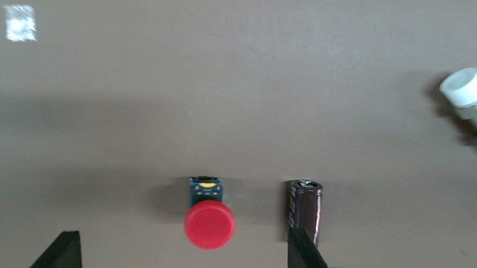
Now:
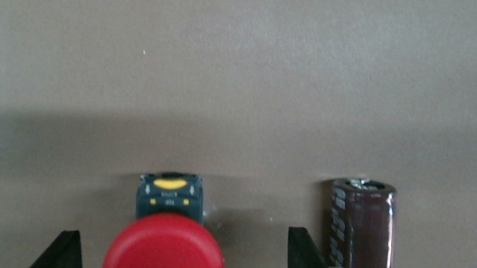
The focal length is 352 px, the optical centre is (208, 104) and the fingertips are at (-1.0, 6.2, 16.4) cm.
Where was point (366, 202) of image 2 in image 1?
[306, 194]
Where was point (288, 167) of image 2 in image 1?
[267, 174]
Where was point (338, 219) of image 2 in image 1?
[292, 202]
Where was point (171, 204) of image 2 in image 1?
[208, 194]
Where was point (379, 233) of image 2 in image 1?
[312, 210]
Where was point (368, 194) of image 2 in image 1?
[307, 189]
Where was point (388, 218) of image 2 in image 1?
[317, 203]
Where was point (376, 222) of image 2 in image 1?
[311, 205]
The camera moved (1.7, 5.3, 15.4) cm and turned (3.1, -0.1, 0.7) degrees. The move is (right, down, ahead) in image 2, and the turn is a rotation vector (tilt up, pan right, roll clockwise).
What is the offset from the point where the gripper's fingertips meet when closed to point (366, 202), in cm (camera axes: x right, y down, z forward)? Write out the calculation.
Match in image 1: (306, 194)
Lens distortion: small
Corrected for the turn = (306, 194) rotated by (-3.1, 0.1, -0.7) degrees = (309, 213)
Shift in x = 309 - 366 = -57 px
Pixels from centre = 309 - 208 = 101 px
Depth = (focal length * move right - pixels from centre * move ahead) / shift = (352 * 1.7 - 101 * 15.4) / (-57) = (598.4 - 1555.4) / (-57) = -957 / (-57) = 16.8 cm
Right of the camera = (x - centre x) * depth / focal length = (366 - 208) * 16.8 / 352 = 7.5 cm
Down from the camera = (y - centre y) * depth / focal length = (202 - 104) * 16.8 / 352 = 4.7 cm
Offset = (right, down, depth) - fingertips = (7.5, 4.7, 16.8) - (-1.0, 6.2, 16.4) = (8.5, -1.5, 0.4) cm
Between the fingers? no
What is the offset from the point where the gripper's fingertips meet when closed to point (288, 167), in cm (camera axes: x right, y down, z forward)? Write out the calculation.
Match in image 1: (267, 174)
Lens distortion: small
Corrected for the turn = (267, 174) rotated by (-3.1, 0.1, -0.7) degrees = (269, 193)
Shift in y = 193 - 167 = 26 px
Pixels from centre = 193 - 104 = 89 px
Depth = (focal length * move down - pixels from centre * move ahead) / shift = (352 * 5.3 - 89 * 15.4) / 26 = (1865.6 - 1370.6) / 26 = 495 / 26 = 19.0 cm
Right of the camera = (x - centre x) * depth / focal length = (288 - 208) * 19.0 / 352 = 4.3 cm
Down from the camera = (y - centre y) * depth / focal length = (167 - 104) * 19.0 / 352 = 3.4 cm
Offset = (right, down, depth) - fingertips = (4.3, 3.4, 19.0) - (-1.0, 6.2, 16.4) = (5.3, -2.8, 2.6) cm
Between the fingers? no
